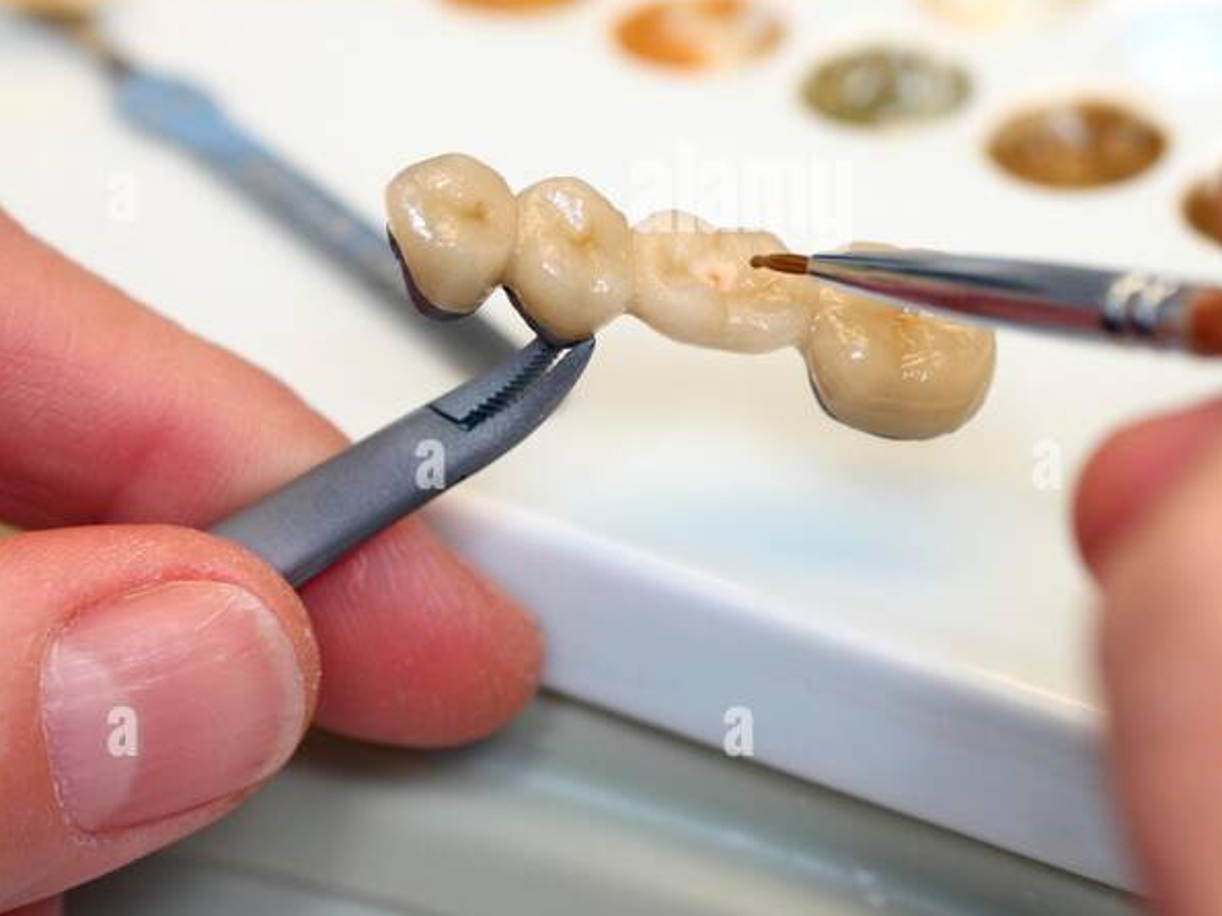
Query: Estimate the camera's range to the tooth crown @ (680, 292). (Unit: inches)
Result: 9.8
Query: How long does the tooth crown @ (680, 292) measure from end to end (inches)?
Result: 1.5
